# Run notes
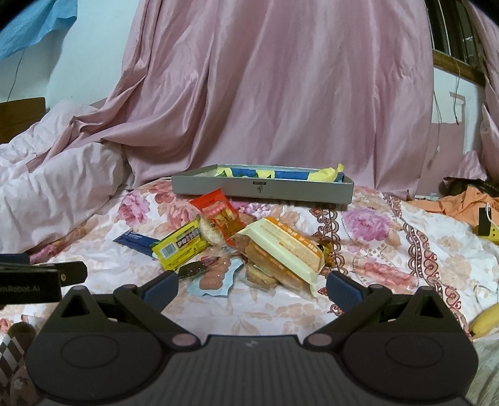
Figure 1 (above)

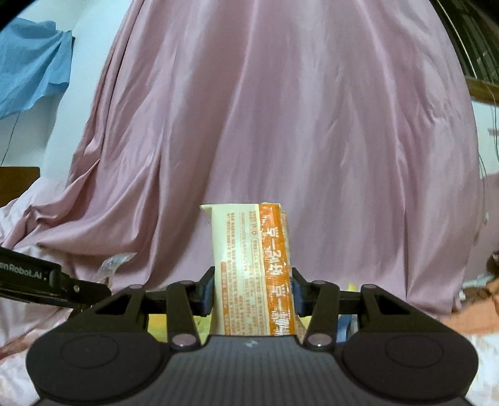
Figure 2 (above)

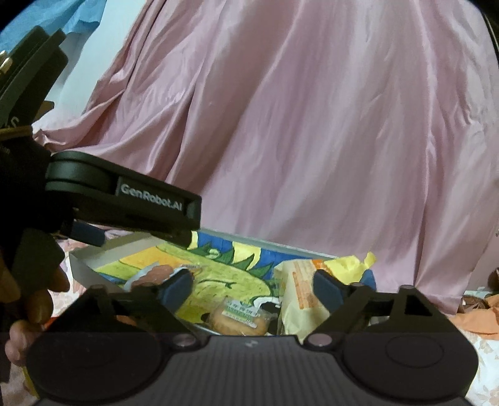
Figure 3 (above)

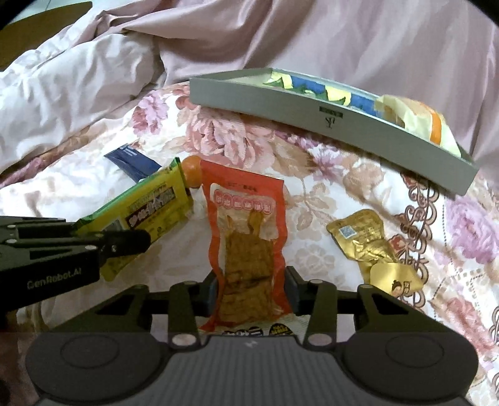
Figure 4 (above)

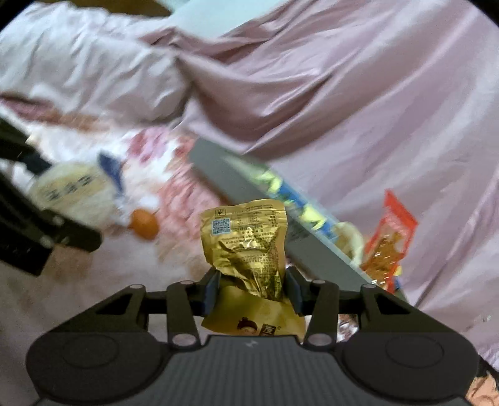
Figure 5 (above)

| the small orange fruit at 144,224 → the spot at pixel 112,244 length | 42 millimetres |
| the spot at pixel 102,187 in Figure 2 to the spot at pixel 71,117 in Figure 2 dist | 818 millimetres |
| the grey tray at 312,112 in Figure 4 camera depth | 203 millimetres |
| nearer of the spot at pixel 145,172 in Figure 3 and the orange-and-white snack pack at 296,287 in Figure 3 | the orange-and-white snack pack at 296,287 in Figure 3 |
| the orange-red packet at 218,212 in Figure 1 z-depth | 392 millimetres |
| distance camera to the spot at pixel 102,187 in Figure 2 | 522 millimetres |
